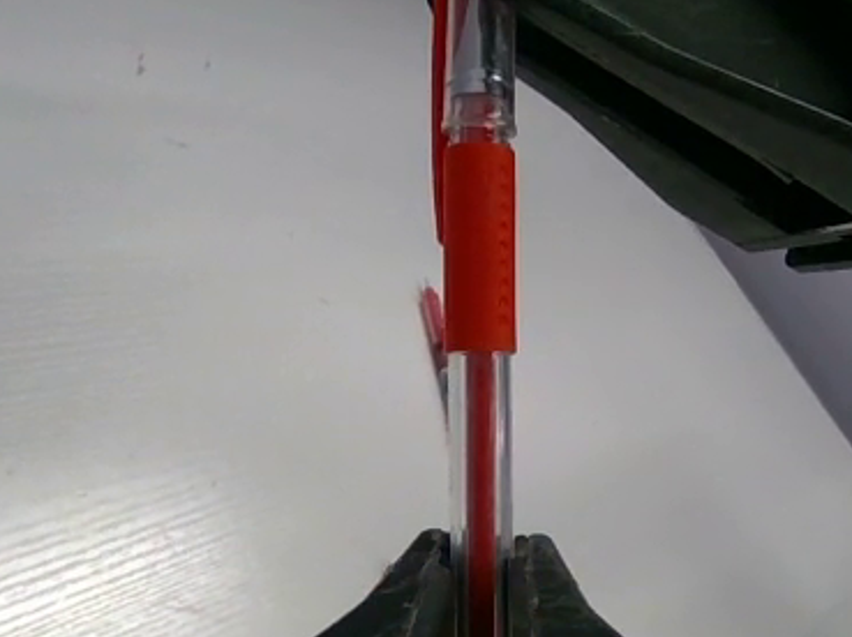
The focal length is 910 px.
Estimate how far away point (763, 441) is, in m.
0.659
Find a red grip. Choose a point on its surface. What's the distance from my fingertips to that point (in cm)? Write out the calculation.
Where the fingertips would meet: pixel (485, 550), depth ≈ 14.9 cm
Red grip: pixel (476, 167), depth ≈ 12.3 cm
Ahead = object depth - fingertip depth = 12.3 - 14.9 = -2.6 cm
Right of the fingertips ≈ 0.0 cm
Down from the fingertips ≈ -5.5 cm
Total distance = √(ahead² + right² + down²) = √((-2.6)² + 0.0² + (-5.5)²) = 6.1 cm
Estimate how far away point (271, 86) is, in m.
0.527
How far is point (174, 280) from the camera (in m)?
0.406
